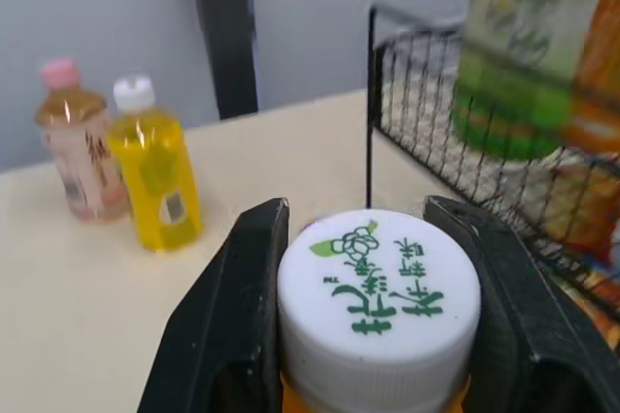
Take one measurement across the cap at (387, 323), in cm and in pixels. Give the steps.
True span ≈ 2.8 cm
Opposite edges: (280, 323), (476, 323)
Span in the image = 476 - 280 = 196 px
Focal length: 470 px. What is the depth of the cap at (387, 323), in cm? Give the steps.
Depth = focal length · true span / span in the image = 470 · 2.8 / 196 = 6.7 cm
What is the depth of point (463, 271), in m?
0.072
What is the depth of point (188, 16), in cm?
61.8
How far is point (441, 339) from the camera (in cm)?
6.3
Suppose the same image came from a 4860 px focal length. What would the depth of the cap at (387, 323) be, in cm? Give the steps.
Depth = focal length · true span / span in the image = 4860 · 2.8 / 196 = 69.4 cm
